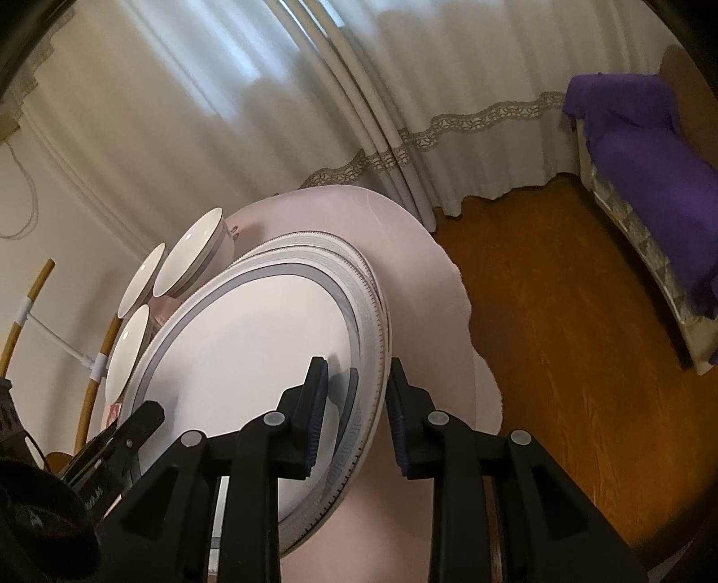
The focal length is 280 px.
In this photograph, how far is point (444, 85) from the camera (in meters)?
0.648

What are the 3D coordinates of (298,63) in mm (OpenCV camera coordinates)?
(-166, -682, 589)

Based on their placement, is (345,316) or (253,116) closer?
(345,316)

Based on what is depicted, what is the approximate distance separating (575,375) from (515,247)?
48.1 centimetres

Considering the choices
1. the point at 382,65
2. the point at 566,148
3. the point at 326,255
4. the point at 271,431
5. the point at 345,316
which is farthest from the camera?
the point at 566,148

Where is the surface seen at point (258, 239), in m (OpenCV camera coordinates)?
(-0.103, -0.059, 0.280)

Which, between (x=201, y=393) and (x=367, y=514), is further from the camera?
(x=201, y=393)

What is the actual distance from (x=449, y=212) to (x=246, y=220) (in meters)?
0.858

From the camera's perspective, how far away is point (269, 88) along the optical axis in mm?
652

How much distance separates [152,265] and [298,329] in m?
0.260

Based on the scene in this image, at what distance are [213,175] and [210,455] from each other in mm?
1072

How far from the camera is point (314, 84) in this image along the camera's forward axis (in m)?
0.646

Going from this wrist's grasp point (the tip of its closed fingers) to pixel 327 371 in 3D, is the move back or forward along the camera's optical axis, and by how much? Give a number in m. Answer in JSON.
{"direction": "back", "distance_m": 0.021}

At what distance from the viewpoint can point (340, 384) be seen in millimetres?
109

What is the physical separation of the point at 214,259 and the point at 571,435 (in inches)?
31.25

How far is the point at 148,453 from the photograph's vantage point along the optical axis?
0.418 ft

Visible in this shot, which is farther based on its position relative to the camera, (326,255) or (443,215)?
(443,215)

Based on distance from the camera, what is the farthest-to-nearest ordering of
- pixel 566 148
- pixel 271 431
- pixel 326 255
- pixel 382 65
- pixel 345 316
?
pixel 566 148 → pixel 382 65 → pixel 326 255 → pixel 345 316 → pixel 271 431

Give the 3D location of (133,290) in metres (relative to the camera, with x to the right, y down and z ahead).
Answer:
(-0.299, -0.005, 0.286)

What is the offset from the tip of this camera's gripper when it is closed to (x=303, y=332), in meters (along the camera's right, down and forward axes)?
(-0.028, -0.017, 0.012)

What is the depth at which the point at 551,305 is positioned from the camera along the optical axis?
2.199ft

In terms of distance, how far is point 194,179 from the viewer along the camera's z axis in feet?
2.883

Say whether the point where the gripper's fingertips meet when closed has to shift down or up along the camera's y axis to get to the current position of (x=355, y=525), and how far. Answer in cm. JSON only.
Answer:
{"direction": "down", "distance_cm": 5.6}

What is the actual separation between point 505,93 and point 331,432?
101.9 cm

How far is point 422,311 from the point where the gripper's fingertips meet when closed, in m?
0.043

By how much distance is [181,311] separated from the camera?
19.4 cm

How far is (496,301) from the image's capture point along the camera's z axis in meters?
0.772
